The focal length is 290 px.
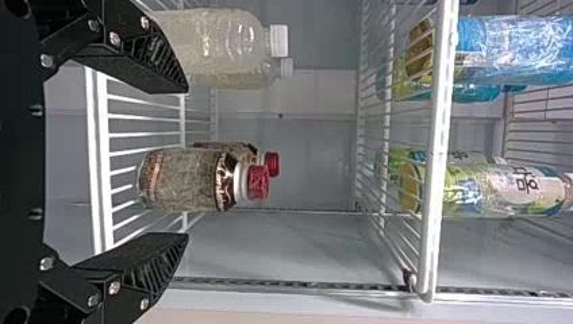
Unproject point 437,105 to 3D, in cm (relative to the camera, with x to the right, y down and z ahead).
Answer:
(11.5, -4.3, 23.0)

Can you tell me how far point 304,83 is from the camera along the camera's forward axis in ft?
1.85

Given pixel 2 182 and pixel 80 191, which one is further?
pixel 80 191

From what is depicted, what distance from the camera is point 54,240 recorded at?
0.41m

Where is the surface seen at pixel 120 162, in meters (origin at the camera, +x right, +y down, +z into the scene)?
(-0.308, 0.003, 0.529)

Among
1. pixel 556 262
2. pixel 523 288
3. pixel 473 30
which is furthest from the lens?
pixel 556 262

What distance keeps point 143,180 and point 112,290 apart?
0.648 ft

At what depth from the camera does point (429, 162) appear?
239 millimetres

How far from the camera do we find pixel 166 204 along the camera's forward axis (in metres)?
0.30

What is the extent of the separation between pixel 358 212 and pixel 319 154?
0.14 m

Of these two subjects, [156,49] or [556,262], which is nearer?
[156,49]

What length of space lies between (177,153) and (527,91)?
1.902 feet

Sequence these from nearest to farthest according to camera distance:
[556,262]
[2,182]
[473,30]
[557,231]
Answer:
[2,182], [473,30], [556,262], [557,231]

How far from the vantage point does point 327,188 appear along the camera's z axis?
0.59 m

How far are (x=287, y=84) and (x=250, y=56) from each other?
28.9cm

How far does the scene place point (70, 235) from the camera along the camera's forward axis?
16.46 inches

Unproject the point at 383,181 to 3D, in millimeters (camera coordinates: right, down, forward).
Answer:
(127, 29, 406)

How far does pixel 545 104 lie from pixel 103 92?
2.187 feet

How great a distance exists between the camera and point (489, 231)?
1.594 ft

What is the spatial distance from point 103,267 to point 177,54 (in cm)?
21.5

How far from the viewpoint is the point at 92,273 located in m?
0.12

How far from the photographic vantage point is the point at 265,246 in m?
0.40

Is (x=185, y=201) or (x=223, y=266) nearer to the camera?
(x=185, y=201)
